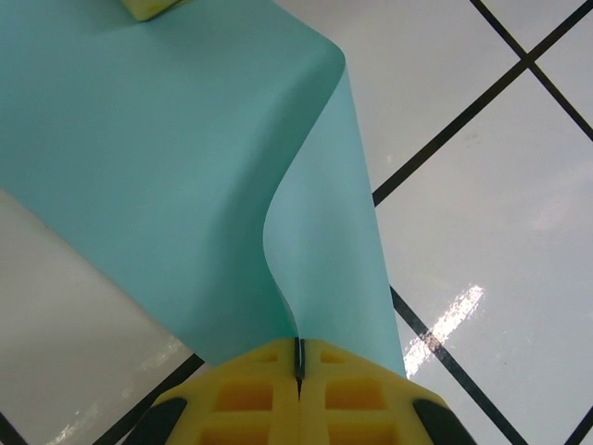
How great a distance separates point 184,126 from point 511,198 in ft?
0.366

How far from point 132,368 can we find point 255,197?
58mm

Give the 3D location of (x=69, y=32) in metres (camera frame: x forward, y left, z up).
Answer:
(0.109, 0.067, 0.057)

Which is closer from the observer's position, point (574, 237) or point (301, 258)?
point (301, 258)

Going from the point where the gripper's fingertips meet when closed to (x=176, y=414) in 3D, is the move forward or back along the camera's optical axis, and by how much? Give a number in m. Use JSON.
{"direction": "back", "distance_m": 0.034}

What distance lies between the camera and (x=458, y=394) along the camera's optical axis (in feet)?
0.370

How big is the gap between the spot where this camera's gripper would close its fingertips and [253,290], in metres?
0.023

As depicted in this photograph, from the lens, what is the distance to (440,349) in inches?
4.48

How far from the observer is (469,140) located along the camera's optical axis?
127mm

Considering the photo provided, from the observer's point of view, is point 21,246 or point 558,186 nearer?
point 21,246

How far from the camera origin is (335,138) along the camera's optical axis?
114 mm

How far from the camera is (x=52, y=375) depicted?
0.312 ft

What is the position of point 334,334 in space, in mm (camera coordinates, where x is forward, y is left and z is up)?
(103, -11, -31)

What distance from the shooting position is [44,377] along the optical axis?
9.5cm

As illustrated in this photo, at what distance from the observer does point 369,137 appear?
0.395 ft

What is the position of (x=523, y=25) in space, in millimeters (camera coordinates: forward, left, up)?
(138, -87, 76)

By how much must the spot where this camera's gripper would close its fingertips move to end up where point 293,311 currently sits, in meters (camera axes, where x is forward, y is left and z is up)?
(0.009, 0.002, 0.010)

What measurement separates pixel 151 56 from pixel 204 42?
1.7 cm

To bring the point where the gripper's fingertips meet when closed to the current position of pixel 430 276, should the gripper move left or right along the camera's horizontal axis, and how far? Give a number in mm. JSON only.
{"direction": "right", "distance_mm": 42}

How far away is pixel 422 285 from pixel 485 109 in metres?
0.068

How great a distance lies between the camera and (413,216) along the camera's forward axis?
0.119 metres

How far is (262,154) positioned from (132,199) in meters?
0.040

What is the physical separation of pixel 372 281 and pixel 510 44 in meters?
0.105

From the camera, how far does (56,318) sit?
0.319 ft
